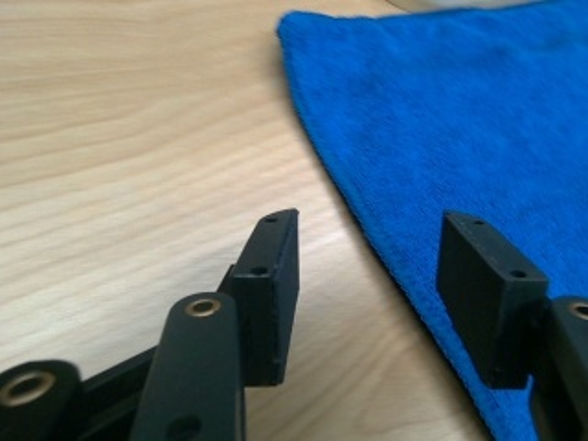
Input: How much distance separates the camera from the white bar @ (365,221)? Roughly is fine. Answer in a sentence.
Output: There isn't a white bar in this view.
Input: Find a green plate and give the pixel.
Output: No green plate in view, so I can't say.
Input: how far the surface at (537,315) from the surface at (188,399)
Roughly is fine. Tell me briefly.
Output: Around 6 cm.
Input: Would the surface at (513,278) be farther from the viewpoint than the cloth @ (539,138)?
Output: nope
